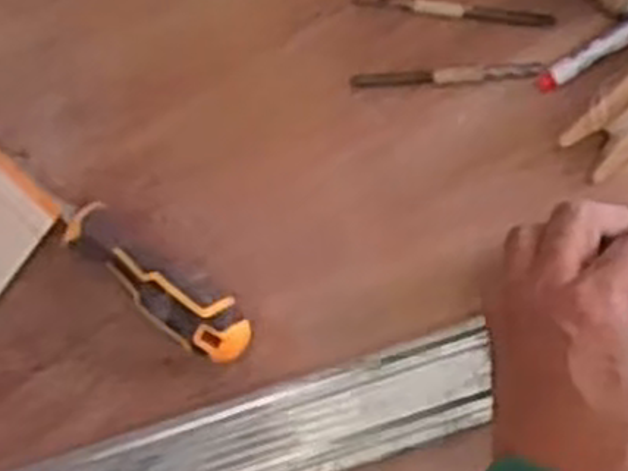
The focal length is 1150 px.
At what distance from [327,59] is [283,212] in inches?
3.18

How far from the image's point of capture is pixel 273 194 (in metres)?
0.59

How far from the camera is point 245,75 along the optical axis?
0.59 metres

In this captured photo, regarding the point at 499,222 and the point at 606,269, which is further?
the point at 499,222

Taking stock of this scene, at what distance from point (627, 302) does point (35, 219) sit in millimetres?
294

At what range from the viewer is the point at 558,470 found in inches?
18.89

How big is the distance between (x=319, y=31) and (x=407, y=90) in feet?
0.18

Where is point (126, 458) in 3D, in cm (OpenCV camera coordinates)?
(-9.3, 11.1, 59.0)

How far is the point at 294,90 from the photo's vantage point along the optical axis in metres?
0.59

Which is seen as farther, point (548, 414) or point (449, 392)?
point (449, 392)

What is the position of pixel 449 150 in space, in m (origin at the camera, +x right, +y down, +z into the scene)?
(0.068, -0.042, 0.572)

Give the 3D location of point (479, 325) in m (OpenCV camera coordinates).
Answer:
(0.080, 0.043, 0.558)

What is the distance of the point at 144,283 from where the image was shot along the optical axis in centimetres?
56.9

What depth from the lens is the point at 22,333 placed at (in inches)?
23.88

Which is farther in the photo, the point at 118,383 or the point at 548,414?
the point at 118,383

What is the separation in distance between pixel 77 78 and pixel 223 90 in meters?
0.08

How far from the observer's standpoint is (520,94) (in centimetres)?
55.9

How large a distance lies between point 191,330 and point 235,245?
5.4 centimetres

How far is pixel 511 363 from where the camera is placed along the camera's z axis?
1.739 feet

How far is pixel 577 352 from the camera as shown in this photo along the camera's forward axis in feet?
1.57

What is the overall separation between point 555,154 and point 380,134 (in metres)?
0.09
